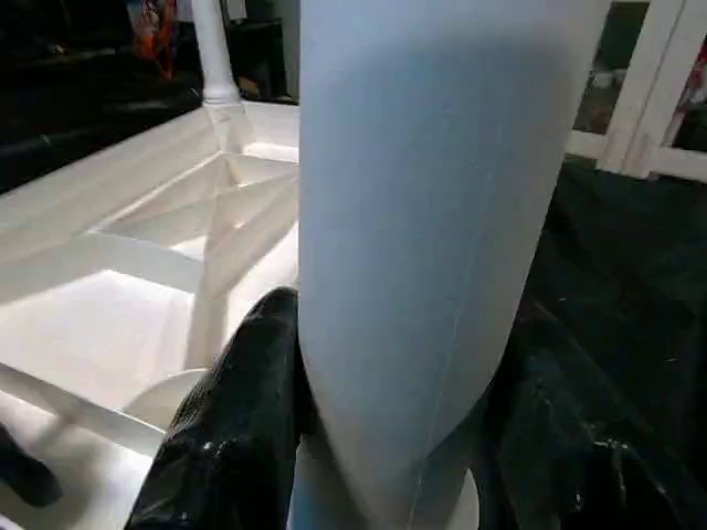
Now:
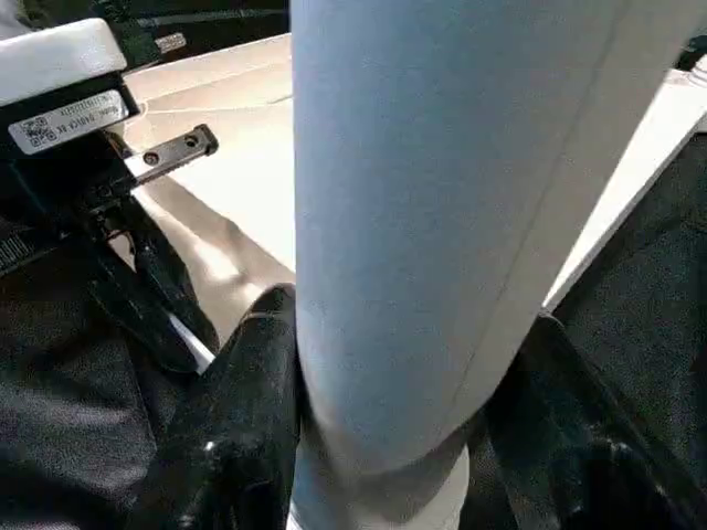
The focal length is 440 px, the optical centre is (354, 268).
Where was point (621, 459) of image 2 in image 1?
on the gripper
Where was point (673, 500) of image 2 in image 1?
on the gripper
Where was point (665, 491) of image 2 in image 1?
on the gripper
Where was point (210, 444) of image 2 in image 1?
on the gripper
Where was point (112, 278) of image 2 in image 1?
out of view
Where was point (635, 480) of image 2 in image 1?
on the gripper
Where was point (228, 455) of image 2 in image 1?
on the gripper
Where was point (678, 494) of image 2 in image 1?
on the gripper
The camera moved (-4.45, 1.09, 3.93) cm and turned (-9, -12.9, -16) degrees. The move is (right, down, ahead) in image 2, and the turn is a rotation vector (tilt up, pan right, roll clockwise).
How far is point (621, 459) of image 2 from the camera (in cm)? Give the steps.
Match in image 1: it moves with the camera, so can't triangulate
Depth ≈ 5.1 cm
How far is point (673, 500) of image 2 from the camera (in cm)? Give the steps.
Match in image 1: it moves with the camera, so can't triangulate
Depth ≈ 4.7 cm
